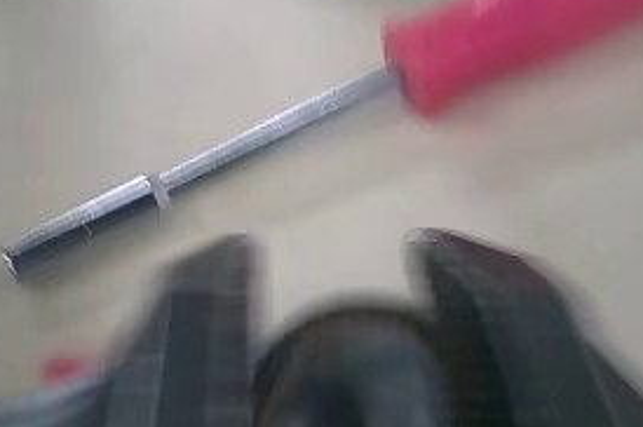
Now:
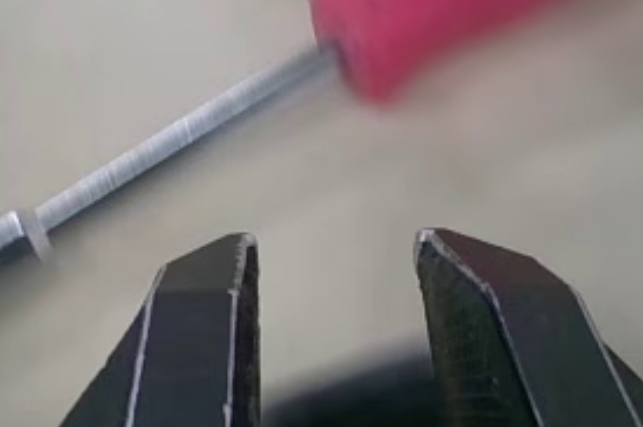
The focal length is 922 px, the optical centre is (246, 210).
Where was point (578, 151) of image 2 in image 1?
[579, 170]
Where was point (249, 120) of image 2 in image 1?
[329, 122]
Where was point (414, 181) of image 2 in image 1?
[449, 181]
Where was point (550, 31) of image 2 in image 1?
[572, 73]
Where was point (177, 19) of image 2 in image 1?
[279, 35]
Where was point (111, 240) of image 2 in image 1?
[216, 203]
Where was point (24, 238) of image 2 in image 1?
[151, 194]
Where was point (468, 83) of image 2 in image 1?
[501, 109]
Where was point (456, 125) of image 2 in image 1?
[488, 141]
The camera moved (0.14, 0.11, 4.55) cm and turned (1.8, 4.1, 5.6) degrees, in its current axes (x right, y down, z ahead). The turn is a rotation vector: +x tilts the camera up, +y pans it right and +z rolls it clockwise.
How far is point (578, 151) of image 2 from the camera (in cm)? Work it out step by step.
In image 1: (579, 170)
Lens distortion: small
With the camera's turn undone = (579, 170) rotated by (-1.8, -4.1, -5.6) degrees = (502, 171)
Shift in x = 502 - 578 = -76 px
Pixels from centre = 502 - 246 = 256 px
Depth = (focal length * move right - pixels from centre * move ahead) / shift = (922 * 0.14 - 256 * 4.55) / (-76) = (129.08 - 1164.8) / (-76) = -1035.72 / (-76) = 13.6 cm
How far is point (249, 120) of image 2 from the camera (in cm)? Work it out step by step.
In image 1: (329, 122)
Lens distortion: small
With the camera's turn undone = (329, 122) rotated by (-1.8, -4.1, -5.6) degrees = (255, 147)
Shift in y = 147 - 120 = 27 px
Pixels from centre = 147 - 210 = -63 px
Depth = (focal length * move down - pixels from centre * move ahead) / shift = (922 * 0.11 - (-63) * 4.55) / 27 = (101.42 - (-286.65)) / 27 = 388.07 / 27 = 14.4 cm
